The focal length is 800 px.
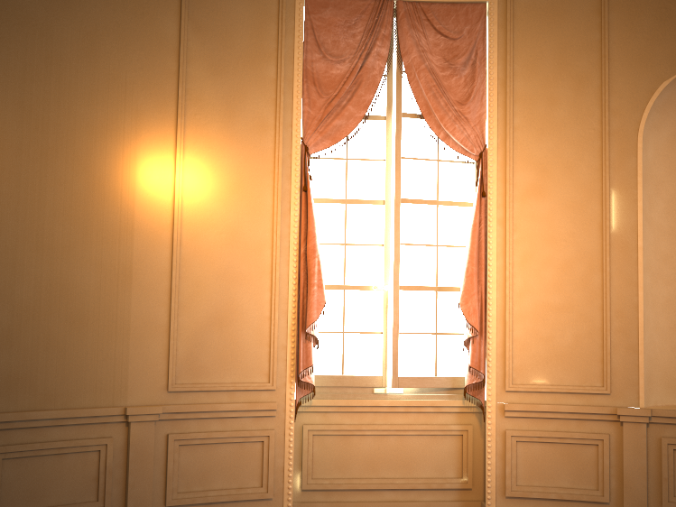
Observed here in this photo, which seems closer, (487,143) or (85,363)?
(85,363)

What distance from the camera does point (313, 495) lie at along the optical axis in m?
5.59

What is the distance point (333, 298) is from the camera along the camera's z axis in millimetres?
5729

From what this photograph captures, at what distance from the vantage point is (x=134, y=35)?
5217mm

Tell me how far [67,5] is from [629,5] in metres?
3.62

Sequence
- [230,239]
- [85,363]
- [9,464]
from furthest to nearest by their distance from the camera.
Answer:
[230,239] → [85,363] → [9,464]

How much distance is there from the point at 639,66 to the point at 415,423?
2.91 metres

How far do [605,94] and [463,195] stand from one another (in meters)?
1.21

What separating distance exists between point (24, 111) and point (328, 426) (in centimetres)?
278

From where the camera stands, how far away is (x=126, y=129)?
514 cm

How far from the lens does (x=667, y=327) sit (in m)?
5.29

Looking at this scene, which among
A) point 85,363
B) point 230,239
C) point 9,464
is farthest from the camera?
point 230,239

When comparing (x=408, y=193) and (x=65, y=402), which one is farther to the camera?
(x=408, y=193)

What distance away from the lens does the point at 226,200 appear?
5.39 metres

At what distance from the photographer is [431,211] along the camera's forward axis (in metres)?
5.73

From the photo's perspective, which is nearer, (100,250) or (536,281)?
(100,250)

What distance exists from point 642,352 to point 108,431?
11.2 ft

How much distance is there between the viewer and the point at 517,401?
17.6ft

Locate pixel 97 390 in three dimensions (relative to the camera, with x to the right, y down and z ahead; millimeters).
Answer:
(-1437, 821, 4924)

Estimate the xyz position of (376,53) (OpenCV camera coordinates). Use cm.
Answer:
(28, -141, 568)

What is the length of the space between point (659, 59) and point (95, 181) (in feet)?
12.2

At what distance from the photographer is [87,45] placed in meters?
5.05

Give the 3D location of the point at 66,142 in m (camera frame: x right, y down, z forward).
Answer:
(-1.60, -0.66, 4.93)
